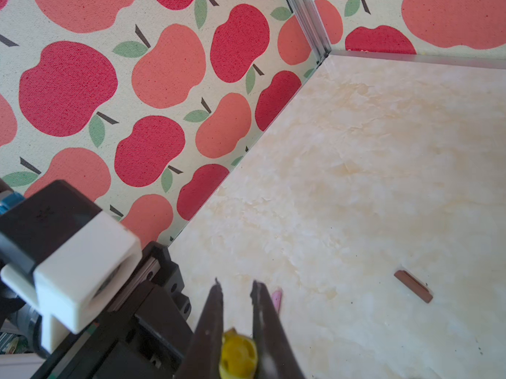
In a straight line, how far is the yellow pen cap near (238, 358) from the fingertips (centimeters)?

2.8 cm

